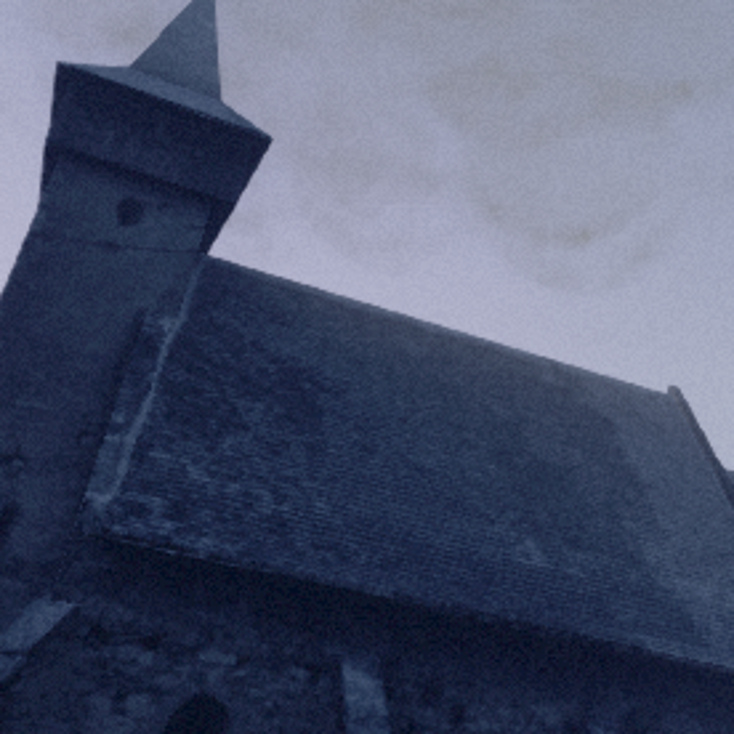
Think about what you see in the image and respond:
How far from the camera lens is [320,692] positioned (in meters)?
13.3

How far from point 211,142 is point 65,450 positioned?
665 cm

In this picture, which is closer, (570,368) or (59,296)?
(59,296)

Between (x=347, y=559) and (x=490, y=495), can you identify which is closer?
(x=347, y=559)

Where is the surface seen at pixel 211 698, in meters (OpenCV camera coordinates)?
(-2.18, 4.56, 13.14)

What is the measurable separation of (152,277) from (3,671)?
7362 millimetres

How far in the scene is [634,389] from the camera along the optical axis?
2146 centimetres

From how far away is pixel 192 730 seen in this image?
1298 centimetres

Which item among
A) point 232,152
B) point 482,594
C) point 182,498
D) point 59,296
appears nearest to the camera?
point 182,498

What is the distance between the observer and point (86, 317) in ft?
51.7

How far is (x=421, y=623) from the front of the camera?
14075 millimetres

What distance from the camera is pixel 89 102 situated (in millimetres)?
16465

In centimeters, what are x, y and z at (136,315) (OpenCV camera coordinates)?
(-427, -106, 1608)

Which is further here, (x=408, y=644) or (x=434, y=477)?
(x=434, y=477)

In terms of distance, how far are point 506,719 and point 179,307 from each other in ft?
29.4

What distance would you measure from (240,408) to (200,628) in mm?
3876

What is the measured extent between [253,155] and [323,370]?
4944 millimetres

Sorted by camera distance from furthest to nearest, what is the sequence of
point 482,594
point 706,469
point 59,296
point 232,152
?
point 706,469
point 232,152
point 59,296
point 482,594

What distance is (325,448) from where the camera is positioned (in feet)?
51.1

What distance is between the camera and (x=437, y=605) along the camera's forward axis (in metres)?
13.6

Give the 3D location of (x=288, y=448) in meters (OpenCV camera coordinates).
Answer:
(-1.34, 1.29, 15.20)

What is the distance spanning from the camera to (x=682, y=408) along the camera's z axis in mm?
21530

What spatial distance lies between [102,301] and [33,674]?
6.61 metres
